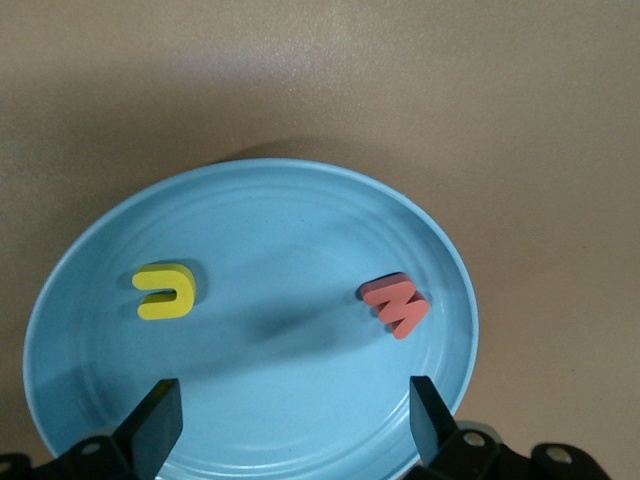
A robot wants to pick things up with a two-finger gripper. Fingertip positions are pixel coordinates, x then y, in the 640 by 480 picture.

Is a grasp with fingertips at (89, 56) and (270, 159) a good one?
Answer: No

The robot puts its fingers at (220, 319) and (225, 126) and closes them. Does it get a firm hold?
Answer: Yes

